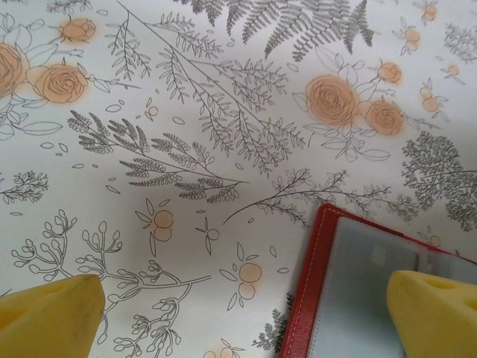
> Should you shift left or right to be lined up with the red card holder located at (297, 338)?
Right
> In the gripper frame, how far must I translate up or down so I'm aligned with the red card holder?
Down 7.2 centimeters
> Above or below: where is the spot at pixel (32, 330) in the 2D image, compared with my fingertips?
Below
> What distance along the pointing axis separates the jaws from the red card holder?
3.2 centimeters
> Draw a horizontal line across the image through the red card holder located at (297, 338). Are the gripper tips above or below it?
Above
